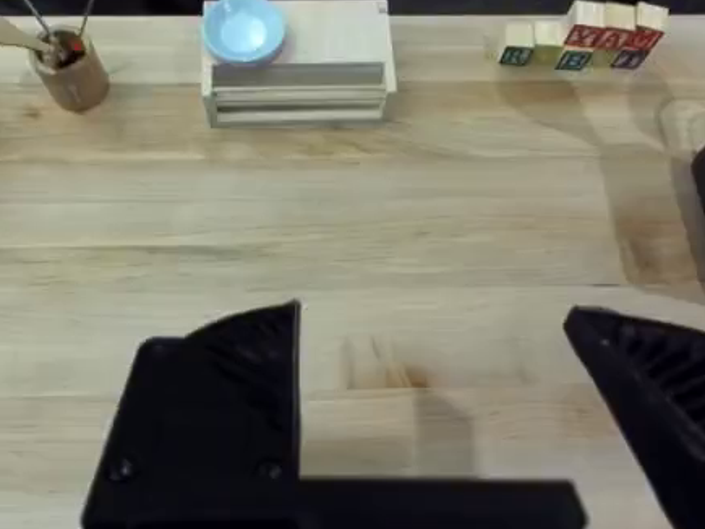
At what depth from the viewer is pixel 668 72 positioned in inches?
26.49

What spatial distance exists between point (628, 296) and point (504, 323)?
0.401ft

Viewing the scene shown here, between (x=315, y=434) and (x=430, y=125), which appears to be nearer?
(x=315, y=434)

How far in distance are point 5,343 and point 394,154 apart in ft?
1.335

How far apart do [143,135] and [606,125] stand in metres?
0.479

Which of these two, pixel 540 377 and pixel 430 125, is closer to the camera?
pixel 540 377

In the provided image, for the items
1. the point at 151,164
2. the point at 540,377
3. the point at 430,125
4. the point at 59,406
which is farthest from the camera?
the point at 430,125

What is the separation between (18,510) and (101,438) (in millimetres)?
82

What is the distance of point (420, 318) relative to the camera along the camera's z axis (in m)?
0.547

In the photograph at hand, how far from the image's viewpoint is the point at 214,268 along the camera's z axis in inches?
21.37

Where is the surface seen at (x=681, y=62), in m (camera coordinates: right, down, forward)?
(0.358, -0.220, 0.679)

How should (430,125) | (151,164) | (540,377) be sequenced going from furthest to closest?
1. (430,125)
2. (151,164)
3. (540,377)

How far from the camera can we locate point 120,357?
506mm

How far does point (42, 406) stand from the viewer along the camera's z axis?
485mm

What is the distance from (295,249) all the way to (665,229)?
14.21 inches

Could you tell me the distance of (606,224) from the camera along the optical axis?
599mm

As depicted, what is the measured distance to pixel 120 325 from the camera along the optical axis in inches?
20.30

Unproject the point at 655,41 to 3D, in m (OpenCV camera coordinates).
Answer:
(0.305, -0.225, 0.626)

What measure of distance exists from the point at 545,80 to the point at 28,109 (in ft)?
1.783

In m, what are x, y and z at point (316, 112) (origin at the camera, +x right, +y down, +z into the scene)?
(-0.037, -0.153, 0.596)

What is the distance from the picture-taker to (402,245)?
0.570 m

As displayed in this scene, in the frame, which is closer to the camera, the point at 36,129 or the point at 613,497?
the point at 613,497

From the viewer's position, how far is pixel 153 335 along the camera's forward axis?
1.688 ft
